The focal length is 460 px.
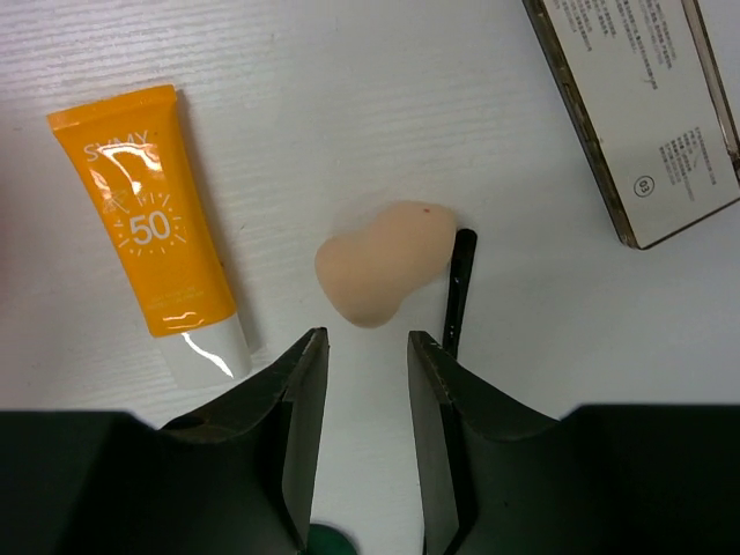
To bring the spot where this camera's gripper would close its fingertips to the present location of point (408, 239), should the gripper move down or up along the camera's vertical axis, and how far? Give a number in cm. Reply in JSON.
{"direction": "up", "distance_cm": 3.3}

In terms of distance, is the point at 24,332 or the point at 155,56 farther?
the point at 24,332

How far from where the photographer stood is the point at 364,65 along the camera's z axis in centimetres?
17.1

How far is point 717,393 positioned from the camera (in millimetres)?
221

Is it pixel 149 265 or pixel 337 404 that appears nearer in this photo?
pixel 149 265

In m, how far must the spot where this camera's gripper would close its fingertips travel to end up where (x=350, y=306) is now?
0.02

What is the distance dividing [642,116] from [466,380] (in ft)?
0.46

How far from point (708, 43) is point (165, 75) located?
0.20 m

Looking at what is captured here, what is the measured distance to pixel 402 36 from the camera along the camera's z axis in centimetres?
16.9

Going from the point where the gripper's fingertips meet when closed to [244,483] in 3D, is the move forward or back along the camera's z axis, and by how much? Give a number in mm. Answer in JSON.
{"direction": "back", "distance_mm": 92}

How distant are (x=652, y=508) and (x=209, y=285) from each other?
0.17 metres

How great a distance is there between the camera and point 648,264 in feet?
0.66

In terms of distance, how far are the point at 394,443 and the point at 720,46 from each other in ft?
0.71

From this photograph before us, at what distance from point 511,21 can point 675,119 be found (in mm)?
73

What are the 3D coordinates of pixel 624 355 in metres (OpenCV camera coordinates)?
(0.122, 0.038, 0.212)

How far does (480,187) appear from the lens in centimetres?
18.6

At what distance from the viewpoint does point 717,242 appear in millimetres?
199

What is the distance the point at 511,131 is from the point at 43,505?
186 mm

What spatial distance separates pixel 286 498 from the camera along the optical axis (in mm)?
80

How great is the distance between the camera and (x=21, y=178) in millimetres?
175

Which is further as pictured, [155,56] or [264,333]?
[264,333]

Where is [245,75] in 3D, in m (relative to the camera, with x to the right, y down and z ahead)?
(-0.045, -0.075, 0.170)

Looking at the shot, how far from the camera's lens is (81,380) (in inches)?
7.87

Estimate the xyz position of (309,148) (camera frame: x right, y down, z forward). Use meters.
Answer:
(-0.022, -0.050, 0.178)

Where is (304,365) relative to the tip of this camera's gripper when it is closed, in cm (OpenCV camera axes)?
(-1.5, 0.1, -4.1)
